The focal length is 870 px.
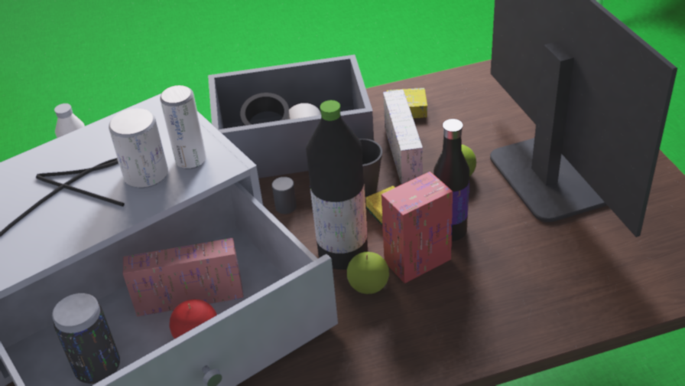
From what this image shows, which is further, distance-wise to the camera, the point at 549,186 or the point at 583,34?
the point at 549,186

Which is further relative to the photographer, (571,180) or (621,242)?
(571,180)

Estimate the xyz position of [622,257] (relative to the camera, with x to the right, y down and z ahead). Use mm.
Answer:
(473, 109, 1471)

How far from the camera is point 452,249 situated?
151.2 centimetres

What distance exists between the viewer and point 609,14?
130.6 cm

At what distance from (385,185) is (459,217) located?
204 mm

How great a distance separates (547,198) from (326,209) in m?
0.433

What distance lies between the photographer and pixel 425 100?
1.796 m

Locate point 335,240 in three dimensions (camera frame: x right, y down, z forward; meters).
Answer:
(-0.012, 0.079, 1.447)

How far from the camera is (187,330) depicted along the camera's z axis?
4.321 feet

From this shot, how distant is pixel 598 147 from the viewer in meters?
1.439

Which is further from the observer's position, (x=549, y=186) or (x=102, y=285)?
(x=549, y=186)

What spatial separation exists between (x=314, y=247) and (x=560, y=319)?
436 mm

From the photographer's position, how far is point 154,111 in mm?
1569

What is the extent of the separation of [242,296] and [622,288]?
2.039ft

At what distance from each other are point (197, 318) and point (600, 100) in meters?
0.721

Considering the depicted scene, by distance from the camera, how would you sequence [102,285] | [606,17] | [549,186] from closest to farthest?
[606,17] → [102,285] → [549,186]

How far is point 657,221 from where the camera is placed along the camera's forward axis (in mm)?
1531

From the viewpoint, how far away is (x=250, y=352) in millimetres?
1284

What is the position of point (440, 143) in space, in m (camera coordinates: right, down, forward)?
(0.196, -0.098, 1.735)

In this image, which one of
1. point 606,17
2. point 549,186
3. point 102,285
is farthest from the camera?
point 549,186

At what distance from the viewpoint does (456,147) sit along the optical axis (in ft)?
4.625

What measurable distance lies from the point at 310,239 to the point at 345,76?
1.340 feet
